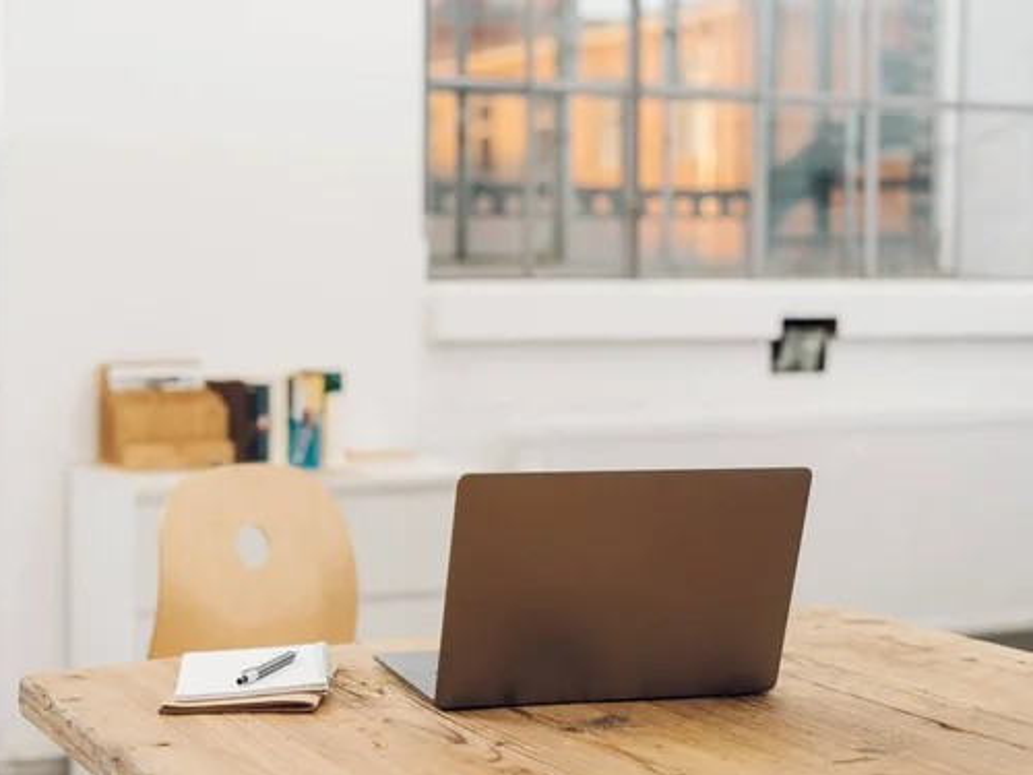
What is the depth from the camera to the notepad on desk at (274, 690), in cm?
221.1
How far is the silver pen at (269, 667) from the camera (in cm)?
226.6
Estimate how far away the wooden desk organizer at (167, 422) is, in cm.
440.2
